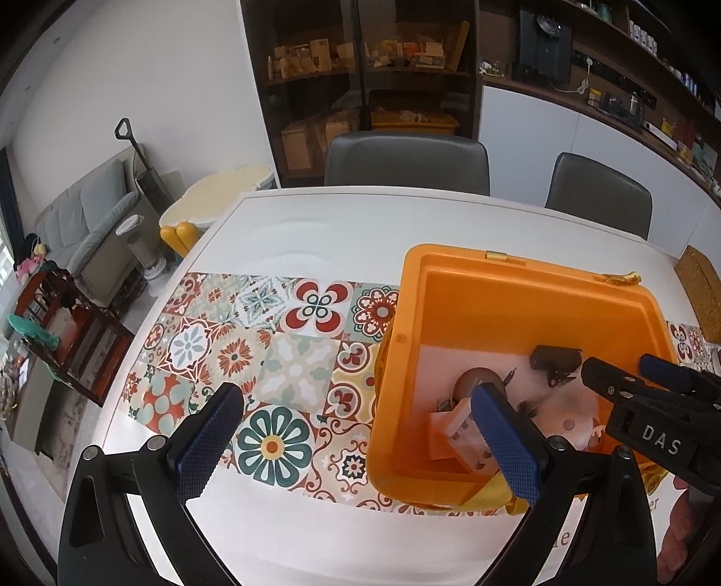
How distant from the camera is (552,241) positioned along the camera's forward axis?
0.442m

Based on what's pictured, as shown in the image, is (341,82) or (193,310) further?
(341,82)

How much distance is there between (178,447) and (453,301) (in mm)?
241

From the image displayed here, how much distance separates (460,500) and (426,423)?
6.16 inches

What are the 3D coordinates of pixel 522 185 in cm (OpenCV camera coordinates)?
(64.2, -47.3, 86.8)

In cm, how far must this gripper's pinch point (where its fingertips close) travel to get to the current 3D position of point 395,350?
4.8

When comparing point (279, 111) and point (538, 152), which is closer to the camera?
point (538, 152)

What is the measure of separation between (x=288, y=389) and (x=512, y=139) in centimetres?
103.8

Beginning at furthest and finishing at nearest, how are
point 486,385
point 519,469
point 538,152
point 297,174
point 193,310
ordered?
point 297,174 → point 538,152 → point 193,310 → point 486,385 → point 519,469

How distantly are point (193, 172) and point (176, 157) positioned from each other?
0.182m

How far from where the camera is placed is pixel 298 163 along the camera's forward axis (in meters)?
1.158

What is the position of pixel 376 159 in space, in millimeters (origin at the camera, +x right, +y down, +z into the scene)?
(44, -334, 565)

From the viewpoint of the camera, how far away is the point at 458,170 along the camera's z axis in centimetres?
53.3

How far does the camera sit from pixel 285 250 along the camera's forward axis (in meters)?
0.473

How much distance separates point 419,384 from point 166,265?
186.0cm

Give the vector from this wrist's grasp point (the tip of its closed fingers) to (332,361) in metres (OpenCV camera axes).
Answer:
(-0.030, 0.032, 0.202)

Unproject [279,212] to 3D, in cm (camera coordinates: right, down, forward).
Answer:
(-16.8, -20.4, 55.9)

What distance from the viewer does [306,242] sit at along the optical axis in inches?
18.97

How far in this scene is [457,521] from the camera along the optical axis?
0.202 m

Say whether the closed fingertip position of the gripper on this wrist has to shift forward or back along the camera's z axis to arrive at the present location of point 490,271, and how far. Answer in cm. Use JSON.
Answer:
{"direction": "forward", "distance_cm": 8.8}

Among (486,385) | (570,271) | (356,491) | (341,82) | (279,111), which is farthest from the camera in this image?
(279,111)

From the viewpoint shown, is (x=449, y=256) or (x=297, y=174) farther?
(x=297, y=174)

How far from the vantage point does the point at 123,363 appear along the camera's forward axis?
13.43 inches

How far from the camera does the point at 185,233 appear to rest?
1.068 meters

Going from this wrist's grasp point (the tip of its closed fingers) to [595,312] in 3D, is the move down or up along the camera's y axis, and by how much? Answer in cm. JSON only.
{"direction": "up", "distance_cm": 2.9}

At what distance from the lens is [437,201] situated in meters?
0.537

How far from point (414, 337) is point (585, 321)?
0.208 metres
